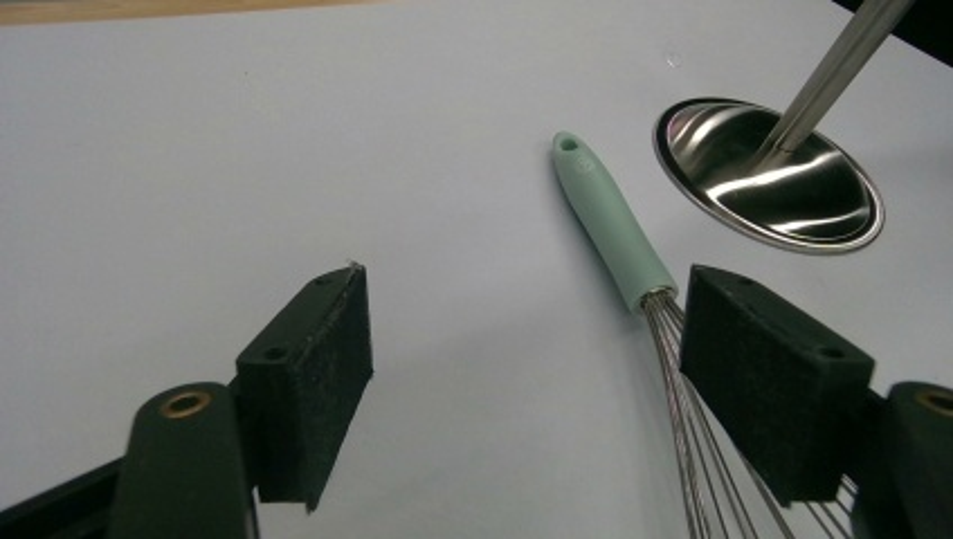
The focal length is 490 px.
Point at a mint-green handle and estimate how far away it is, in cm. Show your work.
Pixel: (639, 275)
Endpoints: (587, 229), (626, 207)
Size in the image = √((626 − 587)² + (229 − 207)²) = 45 px
Actual size ≈ 2.1 cm
Depth = focal length × actual size / size in the image = 490 × 2.1 / 45 = 22.9 cm
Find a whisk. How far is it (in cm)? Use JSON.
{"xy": [720, 490], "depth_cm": 18.0}
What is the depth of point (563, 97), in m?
0.333
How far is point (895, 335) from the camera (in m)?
0.242
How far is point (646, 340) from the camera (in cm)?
21.9
